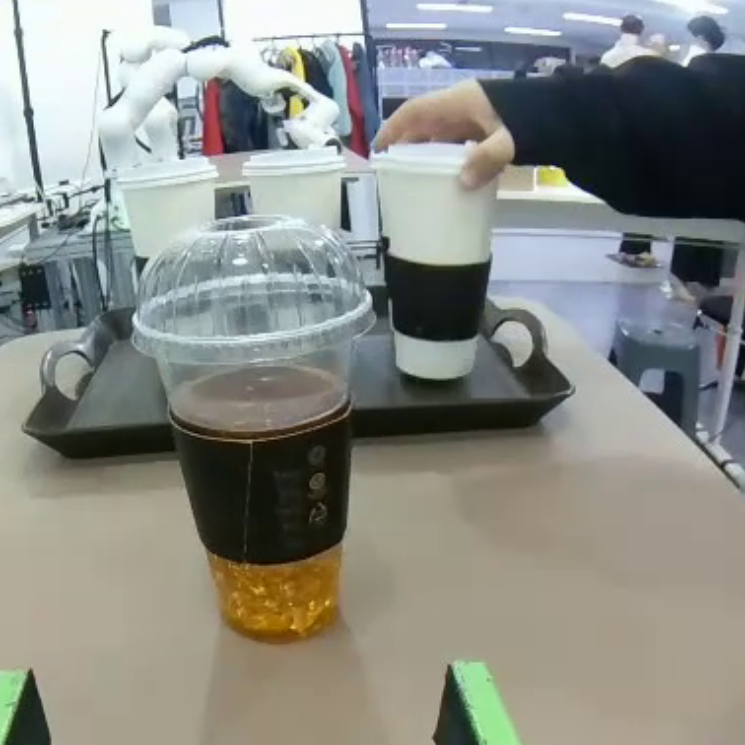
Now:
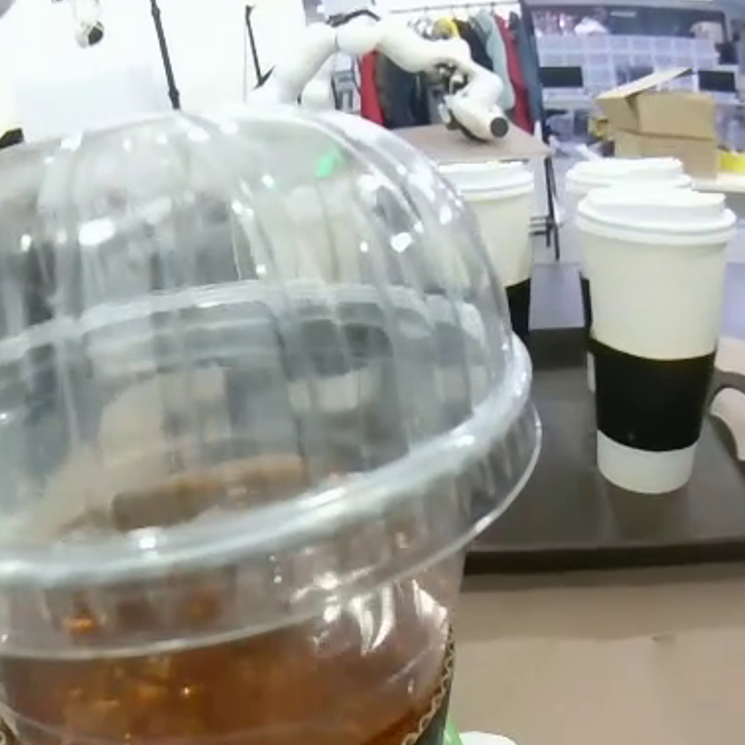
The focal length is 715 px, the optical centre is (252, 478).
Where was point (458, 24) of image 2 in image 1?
[302, 53]
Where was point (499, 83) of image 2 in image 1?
[336, 109]
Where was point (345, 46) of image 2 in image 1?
[194, 71]
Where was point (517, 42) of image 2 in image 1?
[358, 71]
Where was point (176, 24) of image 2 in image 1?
[36, 45]
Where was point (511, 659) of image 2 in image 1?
hidden
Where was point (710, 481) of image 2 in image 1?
[489, 382]
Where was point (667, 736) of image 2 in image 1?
[455, 525]
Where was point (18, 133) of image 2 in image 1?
out of view
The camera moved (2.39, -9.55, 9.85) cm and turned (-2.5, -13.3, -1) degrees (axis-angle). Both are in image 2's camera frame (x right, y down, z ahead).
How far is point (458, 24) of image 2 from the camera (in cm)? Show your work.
Match in image 1: (302, 53)
Lens distortion: too large to triangulate
Depth: about 315.3 cm
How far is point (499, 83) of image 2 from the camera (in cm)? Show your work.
Match in image 1: (336, 109)
Lens distortion: too large to triangulate
Depth: about 183.8 cm
